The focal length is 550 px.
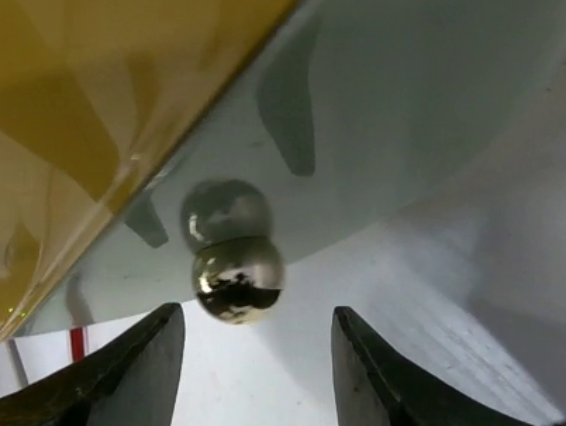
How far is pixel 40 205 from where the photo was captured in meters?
0.082

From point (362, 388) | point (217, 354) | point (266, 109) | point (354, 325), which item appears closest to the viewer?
point (266, 109)

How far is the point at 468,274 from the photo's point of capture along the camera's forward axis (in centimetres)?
14.8

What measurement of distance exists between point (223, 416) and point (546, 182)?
188 millimetres

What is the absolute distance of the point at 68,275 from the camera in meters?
0.121

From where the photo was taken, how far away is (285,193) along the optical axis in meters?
0.105

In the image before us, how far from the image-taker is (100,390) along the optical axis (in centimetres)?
8.6

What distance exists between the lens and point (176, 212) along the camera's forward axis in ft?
0.327

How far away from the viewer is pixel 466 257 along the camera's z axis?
148 millimetres

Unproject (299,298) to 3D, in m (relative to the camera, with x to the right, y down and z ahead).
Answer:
(0.006, 0.032, 0.207)

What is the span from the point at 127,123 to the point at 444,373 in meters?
0.122

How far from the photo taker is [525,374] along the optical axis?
0.134 metres

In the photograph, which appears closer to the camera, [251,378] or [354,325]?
[354,325]

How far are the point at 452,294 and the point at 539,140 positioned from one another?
0.153ft

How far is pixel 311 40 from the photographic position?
0.061 m

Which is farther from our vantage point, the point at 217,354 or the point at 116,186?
the point at 217,354

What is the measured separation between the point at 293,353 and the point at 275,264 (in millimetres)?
93

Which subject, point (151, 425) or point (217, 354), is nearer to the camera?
point (151, 425)

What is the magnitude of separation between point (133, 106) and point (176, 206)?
34 millimetres

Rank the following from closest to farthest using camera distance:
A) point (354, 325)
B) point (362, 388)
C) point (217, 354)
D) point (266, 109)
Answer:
point (266, 109)
point (362, 388)
point (354, 325)
point (217, 354)

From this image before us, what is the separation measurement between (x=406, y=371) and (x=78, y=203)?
6.2 cm

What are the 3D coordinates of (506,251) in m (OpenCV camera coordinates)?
(0.056, 0.010, 0.139)

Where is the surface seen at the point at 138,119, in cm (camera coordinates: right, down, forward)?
(-1.7, -1.1, 6.7)
